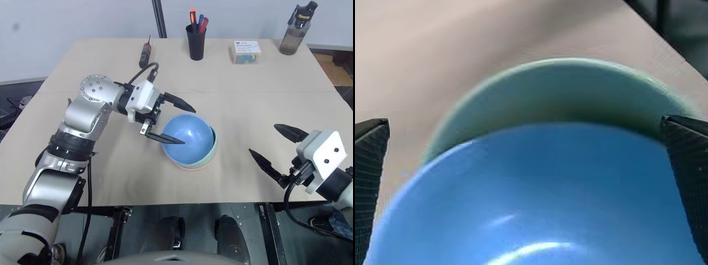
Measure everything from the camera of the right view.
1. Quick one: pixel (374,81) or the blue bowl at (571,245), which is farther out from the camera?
pixel (374,81)
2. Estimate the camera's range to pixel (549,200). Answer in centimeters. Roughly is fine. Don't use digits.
twenty centimetres
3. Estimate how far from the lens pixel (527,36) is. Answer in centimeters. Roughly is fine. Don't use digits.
thirty-two centimetres
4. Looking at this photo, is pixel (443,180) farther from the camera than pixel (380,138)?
yes
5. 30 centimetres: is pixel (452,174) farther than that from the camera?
no
